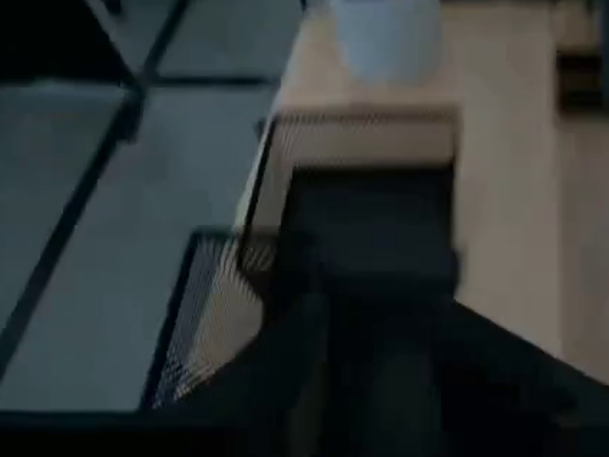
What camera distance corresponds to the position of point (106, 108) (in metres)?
1.722

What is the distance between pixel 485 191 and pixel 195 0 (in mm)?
2007

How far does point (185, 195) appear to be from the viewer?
1.438m

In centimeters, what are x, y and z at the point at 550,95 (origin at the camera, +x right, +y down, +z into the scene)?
(16.0, -8.6, 29.1)

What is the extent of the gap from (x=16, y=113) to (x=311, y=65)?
73.01 inches

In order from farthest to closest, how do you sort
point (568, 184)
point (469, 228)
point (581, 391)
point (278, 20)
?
point (278, 20) → point (568, 184) → point (469, 228) → point (581, 391)

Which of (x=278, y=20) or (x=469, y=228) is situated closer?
(x=469, y=228)

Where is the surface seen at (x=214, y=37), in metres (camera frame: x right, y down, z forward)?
(-0.345, -0.734, 1.811)

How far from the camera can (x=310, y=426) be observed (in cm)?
7.7

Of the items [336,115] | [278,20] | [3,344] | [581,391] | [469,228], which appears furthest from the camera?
[278,20]

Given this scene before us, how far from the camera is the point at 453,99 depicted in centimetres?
30.5

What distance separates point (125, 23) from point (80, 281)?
1.180 meters

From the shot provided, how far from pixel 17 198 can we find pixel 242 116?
2.610 feet

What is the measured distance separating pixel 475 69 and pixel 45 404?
1292 mm

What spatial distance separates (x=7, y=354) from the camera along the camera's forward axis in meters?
1.286

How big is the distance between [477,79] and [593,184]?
0.195m

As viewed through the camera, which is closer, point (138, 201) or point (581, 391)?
point (581, 391)

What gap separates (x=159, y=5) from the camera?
6.542 feet

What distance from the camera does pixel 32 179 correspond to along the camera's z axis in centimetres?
161.3

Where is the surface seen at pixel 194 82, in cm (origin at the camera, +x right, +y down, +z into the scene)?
(-39.7, -52.9, 170.8)

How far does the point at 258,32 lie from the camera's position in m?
1.775

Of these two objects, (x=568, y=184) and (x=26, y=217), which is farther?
(x=26, y=217)

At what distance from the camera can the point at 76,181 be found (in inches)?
61.71
